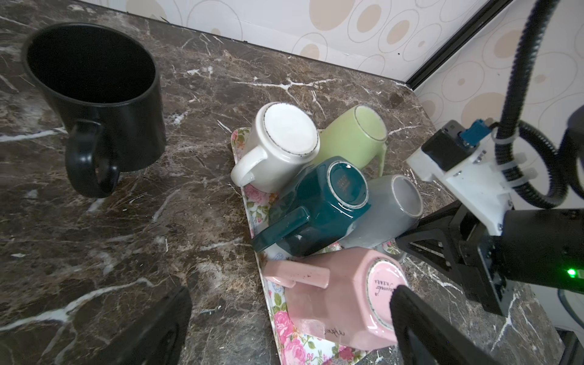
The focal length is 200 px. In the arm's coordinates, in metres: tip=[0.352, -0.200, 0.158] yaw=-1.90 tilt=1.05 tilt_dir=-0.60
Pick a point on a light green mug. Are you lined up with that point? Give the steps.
Light green mug: at (353, 138)
Spot straight below the gripper: (227, 306)
Error right in the picture ≈ 0.115 m
Error up in the picture ≈ 0.173 m
Picture right, in the arm's axes = (cos(yaw), sin(yaw)) = (cos(-1.90), sin(-1.90)) = (-0.323, -0.946)
Picture up, in the arm's axes = (-sin(yaw), cos(yaw)) = (0.946, -0.323)
Move = error right * picture right + error up * picture up = 0.115 * (-0.323, -0.946) + 0.173 * (0.946, -0.323) = (0.127, -0.165) m
Goal = tip + move = (0.352, -0.200) + (0.127, -0.165) = (0.479, -0.365) m
Distance to move = sqrt(0.127^2 + (-0.165)^2) = 0.208 m
Lined up (within 0.02 m)? 0.208 >= 0.02, so no
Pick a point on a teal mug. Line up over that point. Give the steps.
Teal mug: at (321, 202)
Spot straight below the gripper: (227, 306)
Error right in the picture ≈ 0.050 m
Error up in the picture ≈ 0.073 m
Picture right, in the arm's axes = (cos(yaw), sin(yaw)) = (cos(-1.90), sin(-1.90)) = (-0.323, -0.946)
Picture up, in the arm's axes = (-sin(yaw), cos(yaw)) = (0.946, -0.323)
Move = error right * picture right + error up * picture up = 0.050 * (-0.323, -0.946) + 0.073 * (0.946, -0.323) = (0.053, -0.071) m
Goal = tip + move = (0.352, -0.200) + (0.053, -0.071) = (0.405, -0.271) m
Distance to move = sqrt(0.053^2 + (-0.071)^2) = 0.089 m
Already lined up (within 0.02 m)? 0.089 >= 0.02, so no
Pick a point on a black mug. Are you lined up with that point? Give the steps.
Black mug: at (92, 70)
Spot straight below the gripper: (227, 306)
Error right in the picture ≈ -0.160 m
Error up in the picture ≈ 0.178 m
Picture right, in the arm's axes = (cos(yaw), sin(yaw)) = (cos(-1.90), sin(-1.90)) = (-0.323, -0.946)
Picture up, in the arm's axes = (-sin(yaw), cos(yaw)) = (0.946, -0.323)
Move = error right * picture right + error up * picture up = -0.160 * (-0.323, -0.946) + 0.178 * (0.946, -0.323) = (0.220, 0.094) m
Goal = tip + move = (0.352, -0.200) + (0.220, 0.094) = (0.572, -0.106) m
Distance to move = sqrt(0.220^2 + 0.094^2) = 0.239 m
Lined up (within 0.02 m)? 0.239 >= 0.02, so no
